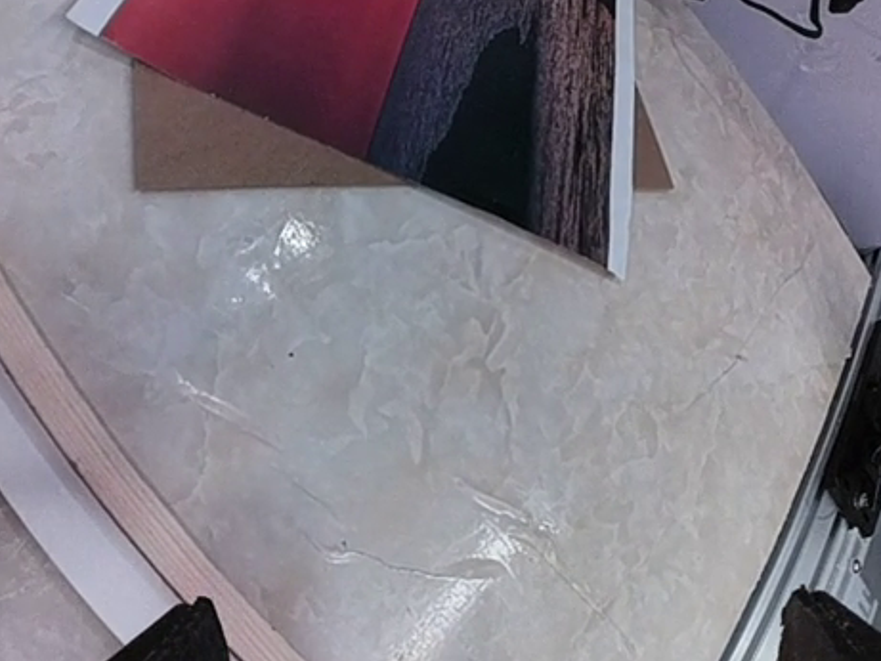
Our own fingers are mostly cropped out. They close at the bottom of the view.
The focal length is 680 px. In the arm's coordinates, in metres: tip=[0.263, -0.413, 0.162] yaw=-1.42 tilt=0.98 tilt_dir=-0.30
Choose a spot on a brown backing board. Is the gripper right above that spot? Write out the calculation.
Brown backing board: pixel (193, 142)
Where the gripper would land: (265, 599)
Gap right in the picture: about -0.049 m
Gap up in the picture: about 0.170 m
Picture right, in the arm's axes = (cos(yaw), sin(yaw)) = (cos(-1.42), sin(-1.42)) = (0.150, -0.989)
Picture up, in the arm's axes = (-sin(yaw), cos(yaw)) = (0.989, 0.150)
Move = gap right * picture right + gap up * picture up = -0.049 * (0.150, -0.989) + 0.170 * (0.989, 0.150) = (0.161, 0.074) m
Target = tip + move = (0.263, -0.413) + (0.161, 0.074) = (0.424, -0.339) m
Distance to move = sqrt(0.161^2 + 0.074^2) = 0.177 m
Lined up (within 0.02 m)? 0.177 >= 0.02, so no
